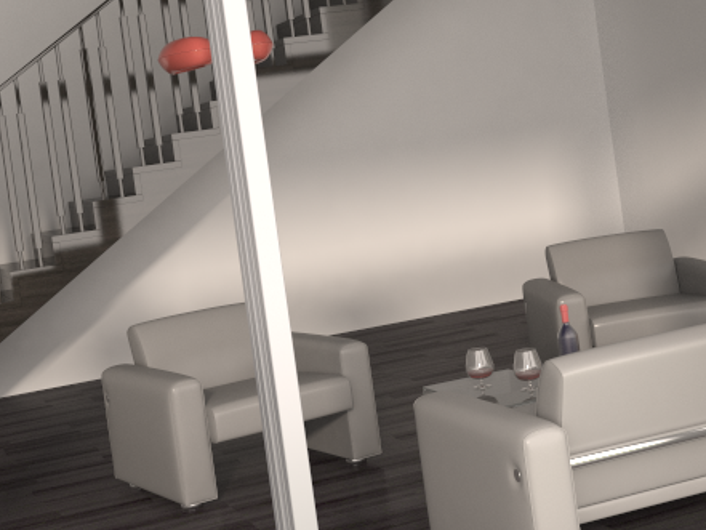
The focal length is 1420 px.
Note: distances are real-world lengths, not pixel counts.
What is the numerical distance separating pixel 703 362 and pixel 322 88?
6444mm

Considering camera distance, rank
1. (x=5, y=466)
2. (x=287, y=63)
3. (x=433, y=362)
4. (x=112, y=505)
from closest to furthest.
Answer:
(x=112, y=505)
(x=5, y=466)
(x=433, y=362)
(x=287, y=63)

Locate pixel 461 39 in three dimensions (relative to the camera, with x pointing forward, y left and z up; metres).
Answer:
(10.72, -0.83, 1.72)

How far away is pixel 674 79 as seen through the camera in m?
10.2

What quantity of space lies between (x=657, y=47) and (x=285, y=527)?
7701 mm

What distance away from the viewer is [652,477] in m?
4.32

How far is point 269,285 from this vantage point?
129 inches

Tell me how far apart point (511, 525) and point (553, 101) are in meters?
7.21

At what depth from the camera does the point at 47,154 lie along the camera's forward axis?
383 inches

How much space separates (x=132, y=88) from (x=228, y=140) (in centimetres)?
574

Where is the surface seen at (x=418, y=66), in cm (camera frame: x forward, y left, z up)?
(1061, -50, 150)

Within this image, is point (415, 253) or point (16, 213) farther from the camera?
point (415, 253)

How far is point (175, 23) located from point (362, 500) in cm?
520

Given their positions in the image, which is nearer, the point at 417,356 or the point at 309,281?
the point at 417,356

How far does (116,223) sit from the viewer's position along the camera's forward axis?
29.2 ft

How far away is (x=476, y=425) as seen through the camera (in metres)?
4.32

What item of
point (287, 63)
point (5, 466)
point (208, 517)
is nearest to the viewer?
point (208, 517)

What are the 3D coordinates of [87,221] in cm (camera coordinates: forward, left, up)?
(914, 170, 28)

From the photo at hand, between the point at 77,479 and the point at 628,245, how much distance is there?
303 cm

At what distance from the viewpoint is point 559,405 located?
411cm

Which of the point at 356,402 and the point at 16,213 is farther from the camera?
the point at 16,213

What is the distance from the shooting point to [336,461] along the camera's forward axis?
6398 mm

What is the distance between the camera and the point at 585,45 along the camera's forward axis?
36.4 ft
